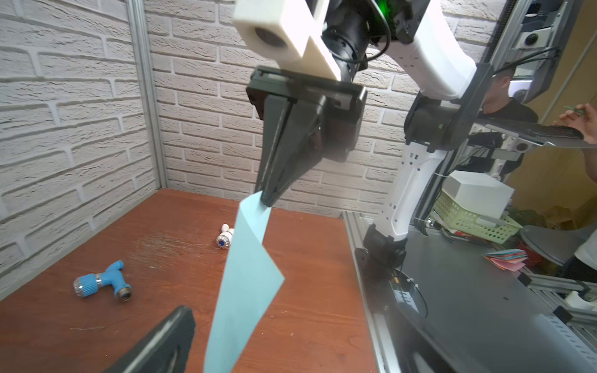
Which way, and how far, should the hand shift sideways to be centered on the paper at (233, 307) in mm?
left by 33 millimetres
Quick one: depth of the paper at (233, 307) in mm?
113 millimetres
